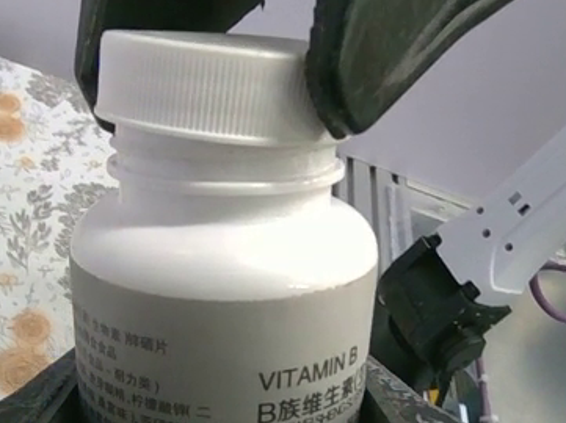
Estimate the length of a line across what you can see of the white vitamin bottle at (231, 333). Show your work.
Actual span ≈ 4.6 cm
Opposite edges: (73, 319), (367, 345)
Span in pixels = √((367 − 73)² + (345 − 319)²) = 295 px
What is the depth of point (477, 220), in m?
0.47
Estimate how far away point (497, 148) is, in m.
0.79
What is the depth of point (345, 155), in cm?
81.9
